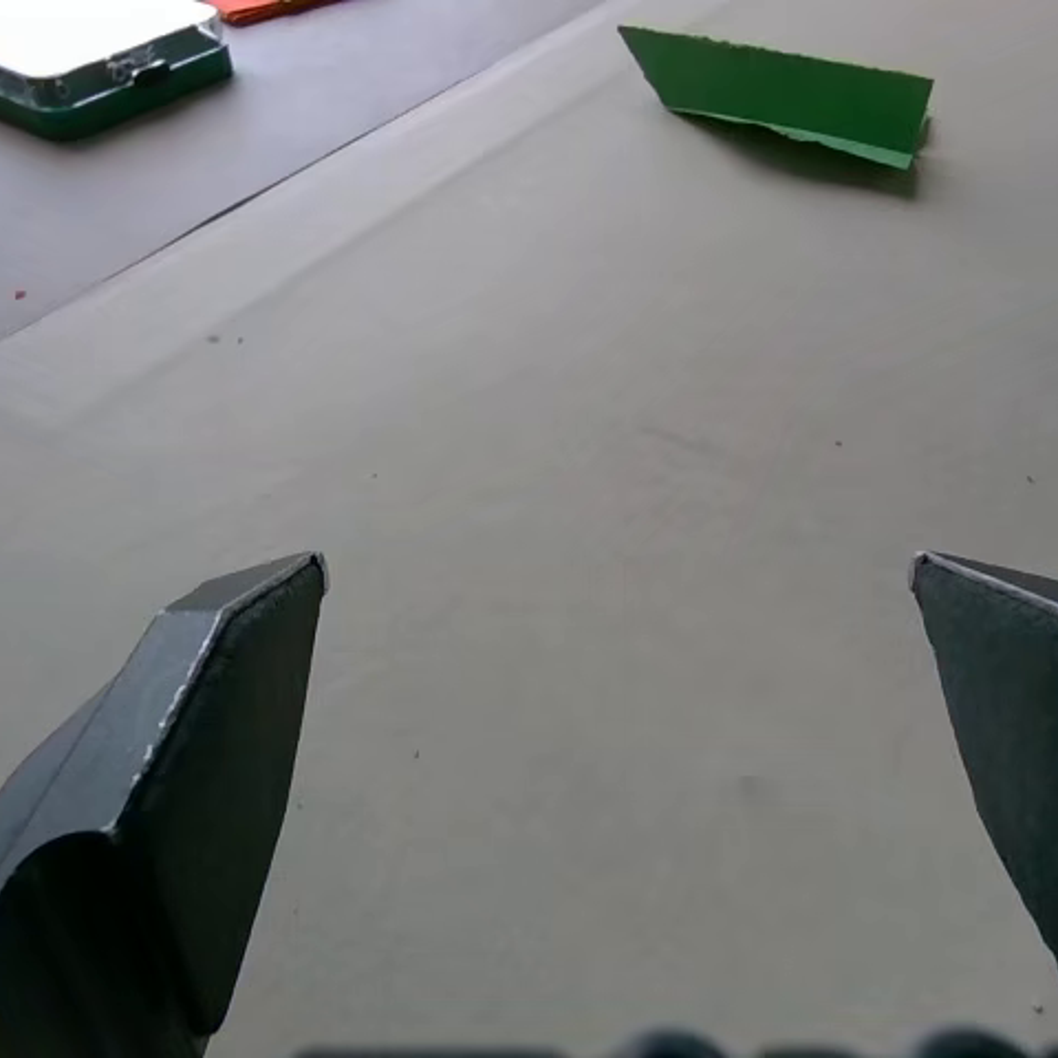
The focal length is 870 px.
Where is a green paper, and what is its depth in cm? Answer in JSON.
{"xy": [865, 111], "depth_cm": 32.4}
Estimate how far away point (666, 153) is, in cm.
34.0
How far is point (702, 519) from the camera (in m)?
0.213
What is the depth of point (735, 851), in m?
0.160
